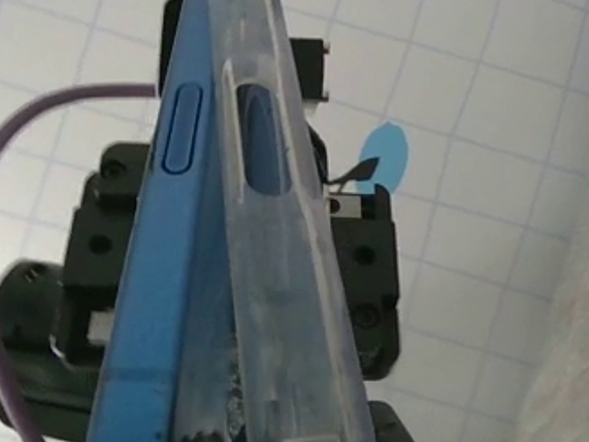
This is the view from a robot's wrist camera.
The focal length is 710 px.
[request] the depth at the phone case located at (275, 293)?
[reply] 9 cm
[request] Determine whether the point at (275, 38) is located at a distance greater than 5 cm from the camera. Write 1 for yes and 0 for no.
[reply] 1
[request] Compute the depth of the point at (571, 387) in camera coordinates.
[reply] 59 cm
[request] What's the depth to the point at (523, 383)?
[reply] 74 cm
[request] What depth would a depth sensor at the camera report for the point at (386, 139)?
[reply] 73 cm
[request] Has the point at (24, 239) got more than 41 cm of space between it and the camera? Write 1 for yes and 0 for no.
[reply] 1
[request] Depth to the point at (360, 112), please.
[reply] 73 cm
